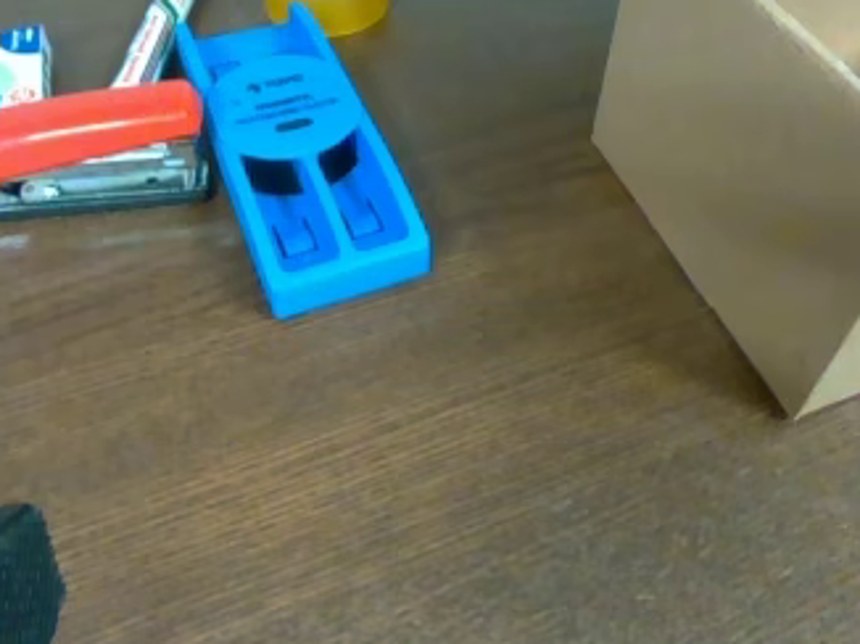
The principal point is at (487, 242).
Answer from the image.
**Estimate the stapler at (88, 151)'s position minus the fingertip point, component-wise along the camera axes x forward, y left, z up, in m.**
0.178, 0.126, 0.063

